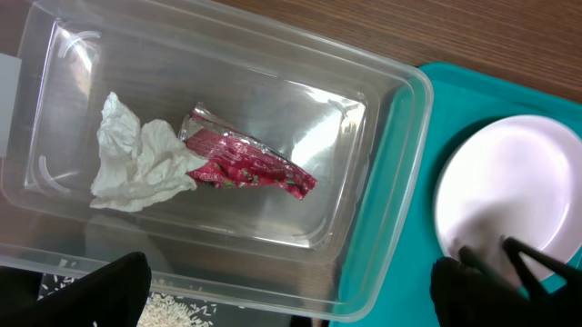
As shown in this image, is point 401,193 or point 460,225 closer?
point 401,193

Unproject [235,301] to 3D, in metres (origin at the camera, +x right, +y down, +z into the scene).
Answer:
(-0.038, 0.092, 0.198)

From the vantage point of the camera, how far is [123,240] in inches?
11.31

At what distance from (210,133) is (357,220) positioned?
17.3 centimetres

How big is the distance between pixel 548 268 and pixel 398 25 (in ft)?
0.916

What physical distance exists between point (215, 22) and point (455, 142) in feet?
0.867

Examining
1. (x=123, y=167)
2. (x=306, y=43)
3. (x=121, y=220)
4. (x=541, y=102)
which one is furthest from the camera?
(x=541, y=102)

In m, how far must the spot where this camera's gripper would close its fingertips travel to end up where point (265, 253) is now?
0.222

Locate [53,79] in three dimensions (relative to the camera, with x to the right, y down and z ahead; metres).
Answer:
(-0.213, -0.076, 0.260)

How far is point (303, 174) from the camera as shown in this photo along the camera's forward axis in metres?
0.275

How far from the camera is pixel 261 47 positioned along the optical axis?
27.0cm

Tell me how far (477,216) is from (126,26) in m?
0.398

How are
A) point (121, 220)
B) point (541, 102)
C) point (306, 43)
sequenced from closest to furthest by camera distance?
point (306, 43) → point (121, 220) → point (541, 102)

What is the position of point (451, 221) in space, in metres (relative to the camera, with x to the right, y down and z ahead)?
(0.171, 0.061, 0.315)

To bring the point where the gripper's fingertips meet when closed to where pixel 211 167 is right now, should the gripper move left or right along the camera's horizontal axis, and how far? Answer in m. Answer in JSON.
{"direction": "left", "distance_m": 0.069}

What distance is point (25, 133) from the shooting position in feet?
0.837

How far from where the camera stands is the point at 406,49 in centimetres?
30.0

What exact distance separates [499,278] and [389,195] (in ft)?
0.545

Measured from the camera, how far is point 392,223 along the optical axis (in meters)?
0.209

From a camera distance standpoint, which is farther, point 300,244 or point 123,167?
point 300,244

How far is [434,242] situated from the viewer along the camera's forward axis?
325mm

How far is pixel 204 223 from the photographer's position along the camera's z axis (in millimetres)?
296

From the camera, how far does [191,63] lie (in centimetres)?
27.5

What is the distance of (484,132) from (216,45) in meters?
0.283

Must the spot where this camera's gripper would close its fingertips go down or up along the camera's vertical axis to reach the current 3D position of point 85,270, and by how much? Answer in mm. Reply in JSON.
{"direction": "down", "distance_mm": 34}

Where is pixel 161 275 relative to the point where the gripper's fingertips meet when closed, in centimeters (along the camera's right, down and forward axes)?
(-8.9, 4.3, 10.7)
